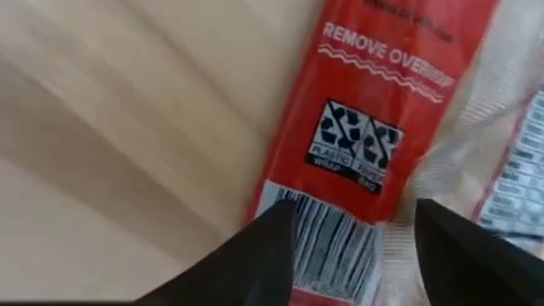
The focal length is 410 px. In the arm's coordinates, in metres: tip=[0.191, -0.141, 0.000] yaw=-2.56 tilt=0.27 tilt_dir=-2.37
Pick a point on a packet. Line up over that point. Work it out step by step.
Packet: at (405, 53)
Going straight down, the gripper lands at: (355, 206)
Offset right in the image: about 0.010 m
Offset up in the image: about 0.041 m
Image right, in the arm's axes = (cos(yaw), sin(yaw)) = (cos(-2.56), sin(-2.56)) = (-0.836, -0.549)
Image up, in the arm's axes = (-sin(yaw), cos(yaw)) = (0.549, -0.836)
Move = offset right * image right + offset up * image up = 0.010 * (-0.836, -0.549) + 0.041 * (0.549, -0.836) = (0.014, -0.040) m
Target = tip + move = (0.191, -0.141) + (0.014, -0.040) = (0.205, -0.181) m
Length of the move = sqrt(0.014^2 + (-0.040)^2) = 0.042 m
Already lined up (within 0.02 m)? 0.042 >= 0.02, so no
